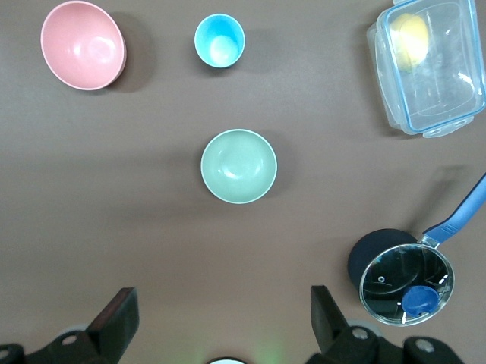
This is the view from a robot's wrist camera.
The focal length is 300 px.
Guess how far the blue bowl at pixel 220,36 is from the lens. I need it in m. 0.505 m
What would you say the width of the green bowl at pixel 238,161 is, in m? 0.137 m
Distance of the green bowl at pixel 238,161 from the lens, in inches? 22.0 in
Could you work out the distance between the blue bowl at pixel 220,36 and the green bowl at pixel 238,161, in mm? 222 mm
